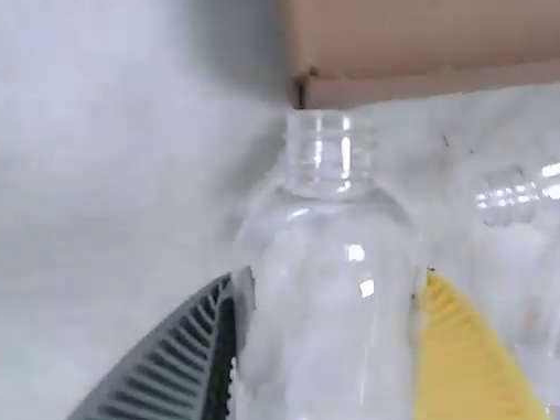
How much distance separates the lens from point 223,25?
188 millimetres

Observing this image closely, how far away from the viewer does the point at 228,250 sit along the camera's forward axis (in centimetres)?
19.3

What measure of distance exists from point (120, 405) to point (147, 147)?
0.395 ft

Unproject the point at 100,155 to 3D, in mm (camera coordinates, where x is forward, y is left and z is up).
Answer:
(189, 67, 20)

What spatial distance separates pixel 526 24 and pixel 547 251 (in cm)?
9.0

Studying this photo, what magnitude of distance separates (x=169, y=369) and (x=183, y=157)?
10.9cm

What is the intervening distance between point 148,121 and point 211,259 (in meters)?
0.057

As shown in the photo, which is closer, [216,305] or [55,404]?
[216,305]

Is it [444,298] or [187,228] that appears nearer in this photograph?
[444,298]

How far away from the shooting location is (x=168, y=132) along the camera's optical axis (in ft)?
0.624

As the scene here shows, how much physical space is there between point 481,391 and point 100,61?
16.8cm

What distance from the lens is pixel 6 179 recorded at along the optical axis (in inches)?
7.43

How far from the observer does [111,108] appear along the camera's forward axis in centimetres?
18.9

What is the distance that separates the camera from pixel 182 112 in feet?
0.623

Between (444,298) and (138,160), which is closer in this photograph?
(444,298)

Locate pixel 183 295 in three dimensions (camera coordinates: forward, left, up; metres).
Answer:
(0.192, 0.037, -0.033)

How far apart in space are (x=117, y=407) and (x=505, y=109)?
0.570 ft

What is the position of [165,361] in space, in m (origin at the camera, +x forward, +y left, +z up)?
(0.098, 0.022, -0.029)

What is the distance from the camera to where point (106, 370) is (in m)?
0.192

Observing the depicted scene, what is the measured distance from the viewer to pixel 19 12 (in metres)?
0.186

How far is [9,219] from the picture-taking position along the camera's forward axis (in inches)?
7.45
